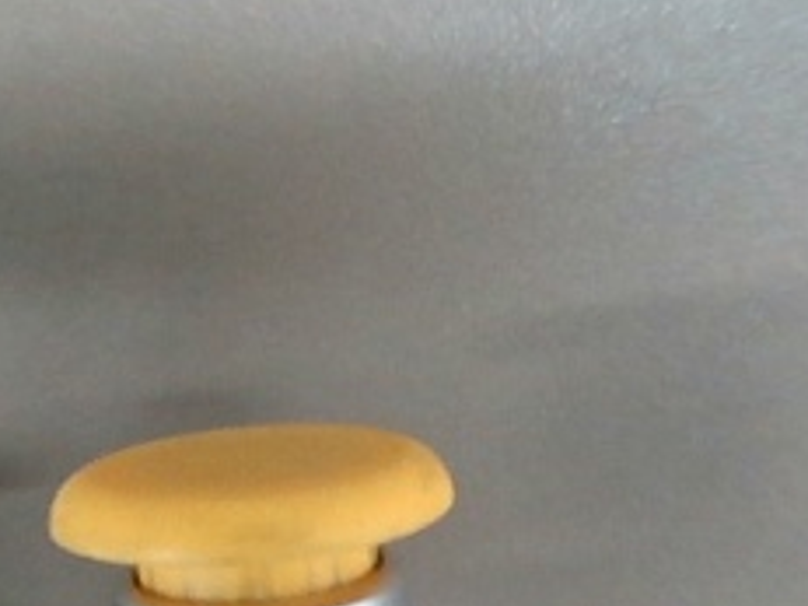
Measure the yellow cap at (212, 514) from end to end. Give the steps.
True size ≈ 3.9 cm
Edges: (50, 514), (438, 514)
Apparent size = 438 - 50 = 388 px
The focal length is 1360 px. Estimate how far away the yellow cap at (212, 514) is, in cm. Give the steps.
Distance from the camera = focal length × true size / apparent size = 1360 × 3.9 / 388 = 13.7 cm
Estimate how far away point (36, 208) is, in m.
0.191
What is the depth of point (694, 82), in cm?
18.6
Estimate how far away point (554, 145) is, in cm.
18.8
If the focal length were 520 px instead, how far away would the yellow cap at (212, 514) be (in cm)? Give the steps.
Distance from the camera = focal length × true size / apparent size = 520 × 3.9 / 388 = 5.2 cm
